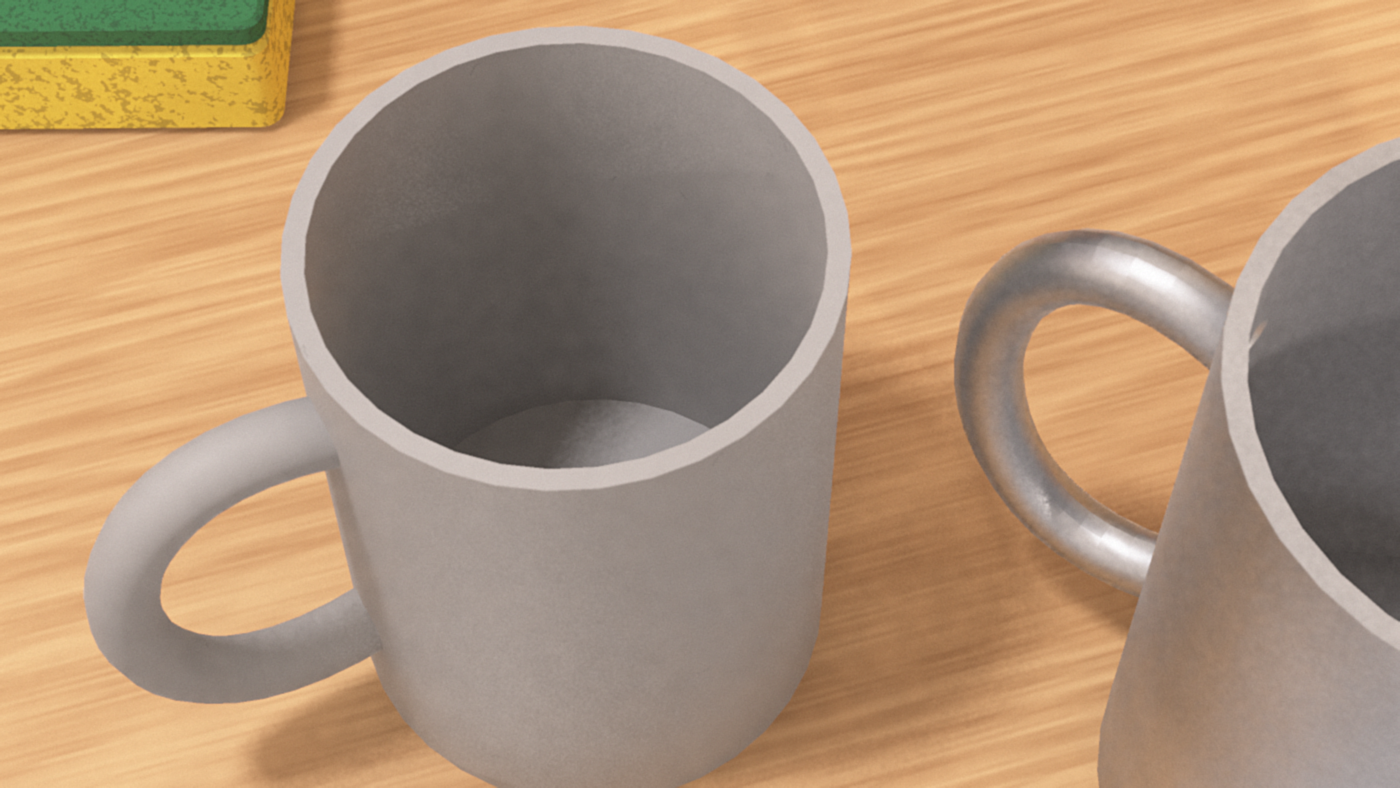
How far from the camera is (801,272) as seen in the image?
1.150 ft

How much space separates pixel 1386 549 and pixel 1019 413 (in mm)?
75

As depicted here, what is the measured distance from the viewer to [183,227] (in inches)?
17.39

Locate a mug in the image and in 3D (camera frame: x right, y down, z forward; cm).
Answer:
(1230, 553), at (6.2, 1.9, 29.8)

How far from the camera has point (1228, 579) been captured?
0.301 m

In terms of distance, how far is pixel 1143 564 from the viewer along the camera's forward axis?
0.371 meters

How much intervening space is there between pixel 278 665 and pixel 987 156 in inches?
6.34

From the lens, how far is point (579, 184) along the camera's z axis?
369 mm

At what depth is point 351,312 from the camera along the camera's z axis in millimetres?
356

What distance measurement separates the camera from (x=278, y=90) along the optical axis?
44.7cm

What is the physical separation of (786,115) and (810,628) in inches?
3.44

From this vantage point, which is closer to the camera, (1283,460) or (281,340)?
(1283,460)

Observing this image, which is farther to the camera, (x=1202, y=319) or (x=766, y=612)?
(x=766, y=612)

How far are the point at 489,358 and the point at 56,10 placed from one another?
0.100m

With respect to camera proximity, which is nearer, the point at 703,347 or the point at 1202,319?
the point at 1202,319

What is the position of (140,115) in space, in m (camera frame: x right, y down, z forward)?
(-0.098, -0.049, 0.448)

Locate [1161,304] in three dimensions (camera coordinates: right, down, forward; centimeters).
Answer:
(5.8, -1.1, 31.9)

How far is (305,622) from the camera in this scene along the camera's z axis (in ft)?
1.217
